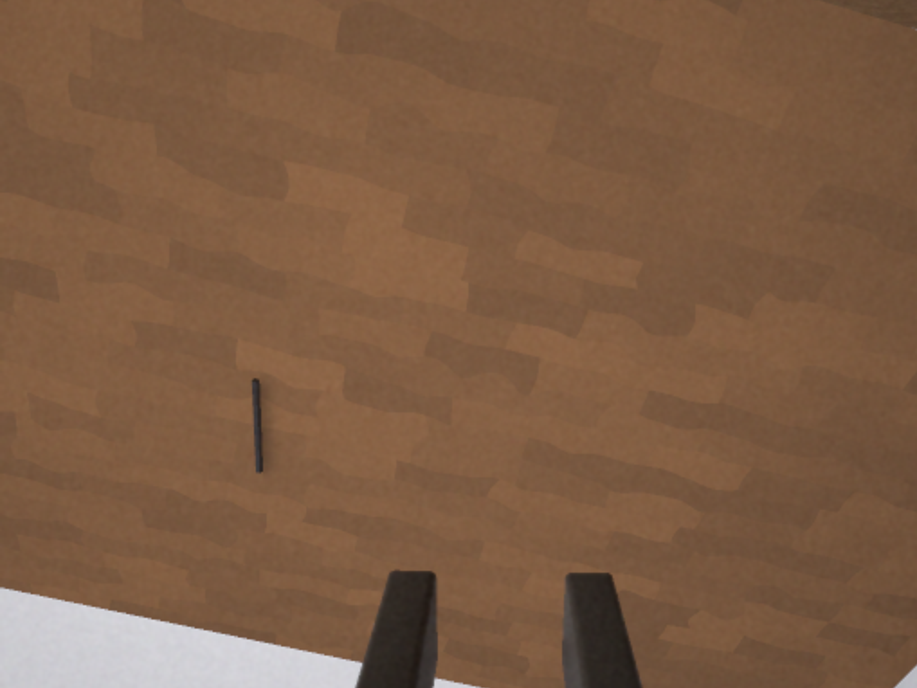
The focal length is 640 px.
Given the gripper's current pointing direction, how far ahead of the fingertips is the driver bit at pixel (256, 425)? Give it in inches.
5 inches
I'd like the distance from the camera to the surface at (42, 168). Give it in inches.
8 inches
How far does the hand have to reach forward to get level with the surface at (108, 190)? Give it in inches.
4 inches
